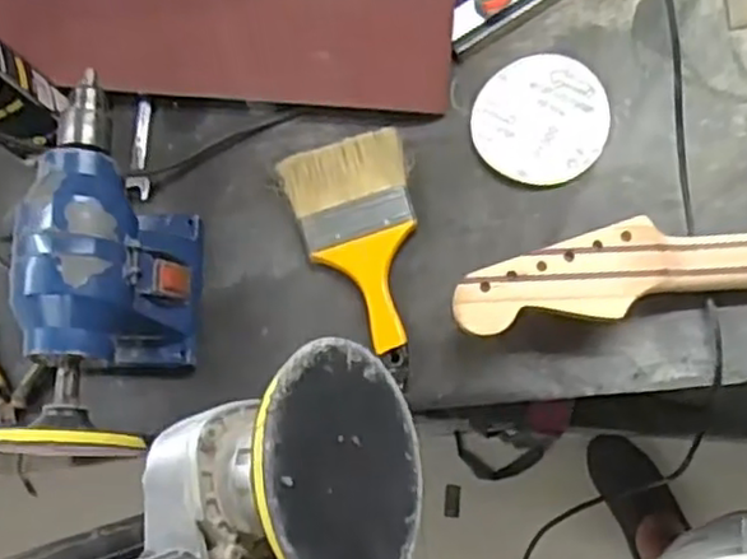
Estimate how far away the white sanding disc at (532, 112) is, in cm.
70.9
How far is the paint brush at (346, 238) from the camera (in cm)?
71.0
